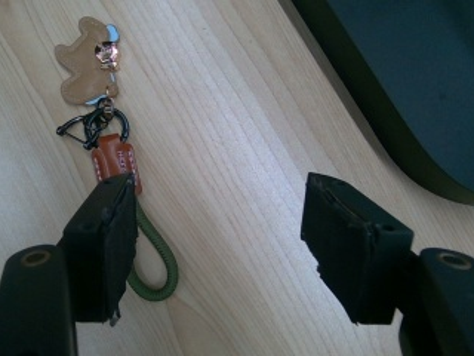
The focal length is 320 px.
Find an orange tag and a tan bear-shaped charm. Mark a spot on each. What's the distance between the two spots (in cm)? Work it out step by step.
Orange tag: pixel (113, 155), depth ≈ 19.3 cm
Tan bear-shaped charm: pixel (89, 57), depth ≈ 20.6 cm
Gap across the image ≈ 6.6 cm
Depth gap = 20.6 − 19.3 = 1.3 cm
Total distance = √(gap across the image² + depth gap²) = √(6.6² + 1.3²) = 6.7 cm
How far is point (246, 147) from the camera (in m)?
0.20
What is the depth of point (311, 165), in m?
0.20
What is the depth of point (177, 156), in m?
0.20
